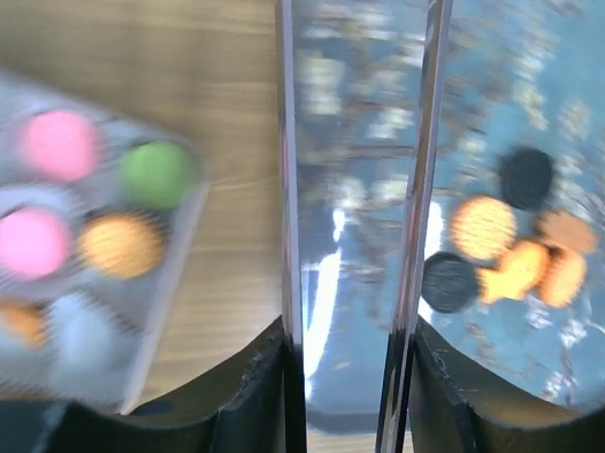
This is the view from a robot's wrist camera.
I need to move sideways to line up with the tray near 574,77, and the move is 6.8 inches right.
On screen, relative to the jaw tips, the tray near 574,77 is higher.
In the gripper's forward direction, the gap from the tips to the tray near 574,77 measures 9.9 inches.
